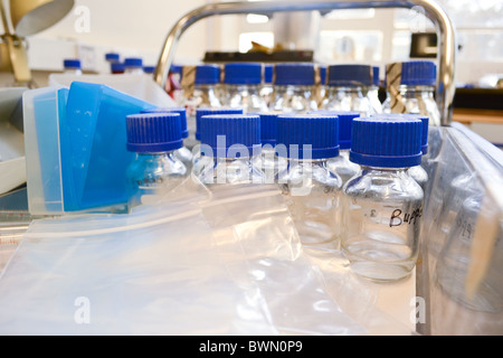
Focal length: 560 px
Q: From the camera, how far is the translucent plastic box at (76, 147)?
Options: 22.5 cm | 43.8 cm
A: 43.8 cm
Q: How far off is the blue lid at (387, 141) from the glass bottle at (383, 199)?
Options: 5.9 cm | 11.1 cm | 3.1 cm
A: 5.9 cm
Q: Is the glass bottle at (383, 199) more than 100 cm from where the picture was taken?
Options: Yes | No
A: No
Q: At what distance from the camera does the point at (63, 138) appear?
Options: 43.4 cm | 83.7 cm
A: 43.4 cm
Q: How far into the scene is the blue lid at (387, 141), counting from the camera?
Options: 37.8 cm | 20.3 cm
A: 37.8 cm
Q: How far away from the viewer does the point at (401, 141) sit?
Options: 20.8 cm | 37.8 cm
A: 37.8 cm
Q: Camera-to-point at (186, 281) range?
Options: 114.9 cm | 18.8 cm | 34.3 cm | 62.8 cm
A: 34.3 cm
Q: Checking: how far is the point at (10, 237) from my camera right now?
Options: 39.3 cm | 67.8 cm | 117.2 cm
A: 39.3 cm
